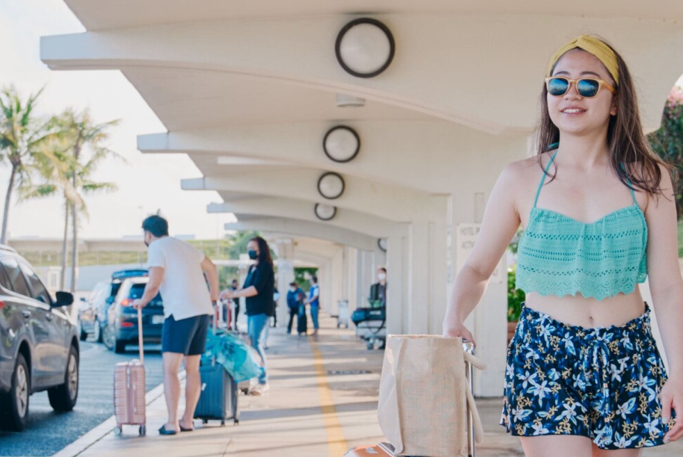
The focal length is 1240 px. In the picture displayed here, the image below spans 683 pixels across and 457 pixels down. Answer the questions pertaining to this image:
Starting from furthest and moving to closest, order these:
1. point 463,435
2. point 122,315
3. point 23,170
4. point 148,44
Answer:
point 23,170 → point 122,315 → point 148,44 → point 463,435

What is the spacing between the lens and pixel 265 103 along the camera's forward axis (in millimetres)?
15569

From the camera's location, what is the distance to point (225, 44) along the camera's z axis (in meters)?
11.2

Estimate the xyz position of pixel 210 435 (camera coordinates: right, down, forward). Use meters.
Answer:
(-1.14, 1.81, 10.76)

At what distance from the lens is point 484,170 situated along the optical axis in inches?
615

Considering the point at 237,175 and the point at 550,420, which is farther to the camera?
the point at 237,175

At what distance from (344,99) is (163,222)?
4.44m

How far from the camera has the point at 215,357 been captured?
1143cm

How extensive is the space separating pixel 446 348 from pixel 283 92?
11732 mm

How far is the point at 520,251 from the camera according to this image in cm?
347

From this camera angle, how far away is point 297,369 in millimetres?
19758

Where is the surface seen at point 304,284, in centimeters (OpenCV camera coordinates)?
(-163, 243, 5419)

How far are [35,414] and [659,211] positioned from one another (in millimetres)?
10546

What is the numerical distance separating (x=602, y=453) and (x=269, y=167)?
19.9m

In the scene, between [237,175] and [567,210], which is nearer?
[567,210]

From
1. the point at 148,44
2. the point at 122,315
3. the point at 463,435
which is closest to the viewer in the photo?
the point at 463,435

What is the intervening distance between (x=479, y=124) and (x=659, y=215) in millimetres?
8275

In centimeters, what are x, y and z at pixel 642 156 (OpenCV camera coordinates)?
(82, -19, 354)

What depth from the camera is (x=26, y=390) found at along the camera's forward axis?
11.5m

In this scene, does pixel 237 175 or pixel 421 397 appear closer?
pixel 421 397

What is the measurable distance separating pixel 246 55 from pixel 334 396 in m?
5.04

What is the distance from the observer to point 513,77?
11483 millimetres

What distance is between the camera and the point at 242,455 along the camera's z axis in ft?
30.9
